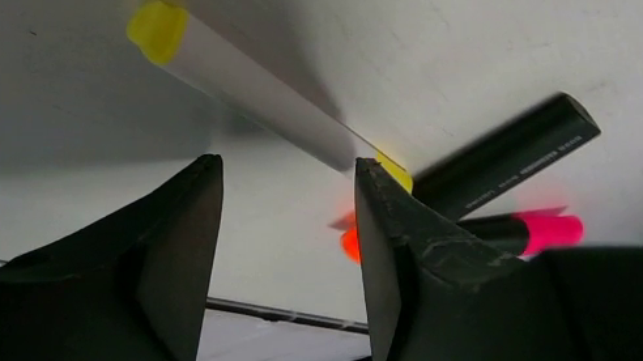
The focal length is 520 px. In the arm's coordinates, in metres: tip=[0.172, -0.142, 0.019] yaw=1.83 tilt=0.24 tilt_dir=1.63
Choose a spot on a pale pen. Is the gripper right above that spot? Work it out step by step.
Pale pen: pixel (251, 85)
Spot straight below the gripper: (279, 138)
Offset right in the image: about -0.006 m
Offset up in the image: about 0.035 m
Image right, in the arm's axes = (cos(yaw), sin(yaw)) = (cos(1.83), sin(1.83)) = (-0.256, 0.967)
Image up, in the arm's axes = (-sin(yaw), cos(yaw)) = (-0.967, -0.256)
Move = offset right * image right + offset up * image up = -0.006 * (-0.256, 0.967) + 0.035 * (-0.967, -0.256) = (-0.032, -0.015) m
Goal = tip + move = (0.172, -0.142) + (-0.032, -0.015) = (0.140, -0.157) m
Distance to move = sqrt((-0.032)^2 + (-0.015)^2) = 0.035 m
Lined up (within 0.02 m)? 0.035 >= 0.02, so no
